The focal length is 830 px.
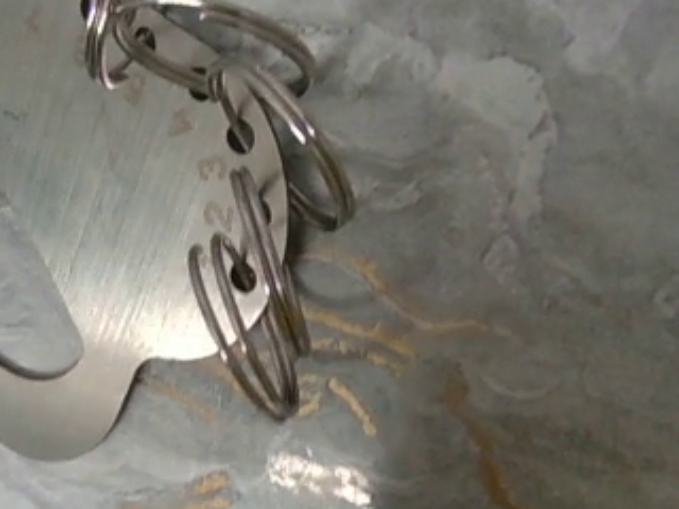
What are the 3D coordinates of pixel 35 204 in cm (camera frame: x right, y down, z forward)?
(-4.6, -0.7, 12.5)

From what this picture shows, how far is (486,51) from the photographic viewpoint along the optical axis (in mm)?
88

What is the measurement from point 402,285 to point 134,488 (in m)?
0.057

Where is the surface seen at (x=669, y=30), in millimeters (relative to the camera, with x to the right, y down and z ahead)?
(31, -21, 79)

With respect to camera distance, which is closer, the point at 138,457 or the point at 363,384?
the point at 363,384

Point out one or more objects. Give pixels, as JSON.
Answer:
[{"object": "keyring", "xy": [247, 18]}]

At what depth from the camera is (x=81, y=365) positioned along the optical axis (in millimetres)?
125

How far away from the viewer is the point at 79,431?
5.05 inches

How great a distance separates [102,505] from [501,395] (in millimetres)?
70

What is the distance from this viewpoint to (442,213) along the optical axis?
0.093 meters

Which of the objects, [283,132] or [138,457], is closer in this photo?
[283,132]

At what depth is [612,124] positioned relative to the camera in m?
0.083

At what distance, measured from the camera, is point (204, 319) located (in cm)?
11.2

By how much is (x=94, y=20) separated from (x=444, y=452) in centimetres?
7.3

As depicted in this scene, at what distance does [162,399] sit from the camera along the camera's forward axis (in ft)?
0.389

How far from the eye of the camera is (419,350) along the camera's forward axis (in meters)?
0.097
